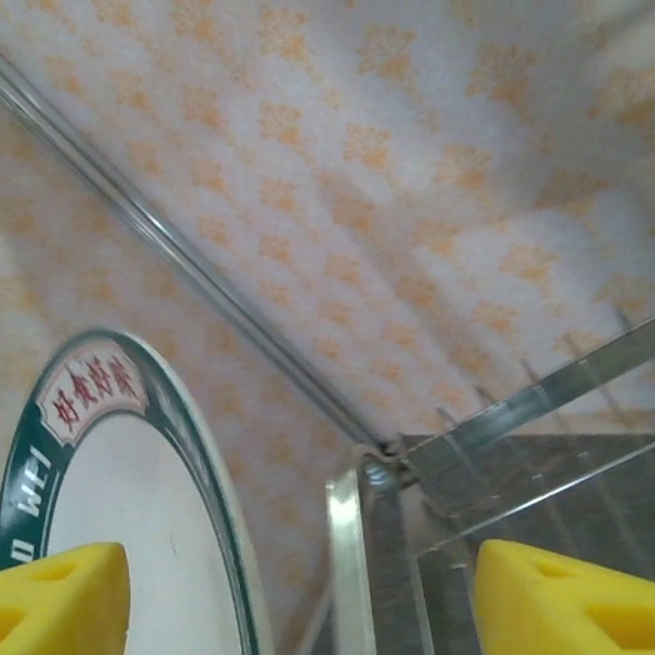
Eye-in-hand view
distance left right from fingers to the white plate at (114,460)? Centering the tool tip on the white plate at (114,460) calls for a sideways translation of 6.1 cm left.
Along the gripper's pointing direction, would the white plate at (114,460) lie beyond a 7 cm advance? yes
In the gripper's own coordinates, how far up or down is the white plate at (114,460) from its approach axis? For the arm to point straight at the white plate at (114,460), its up/down shift in the gripper's own frame is 4.1 cm down.
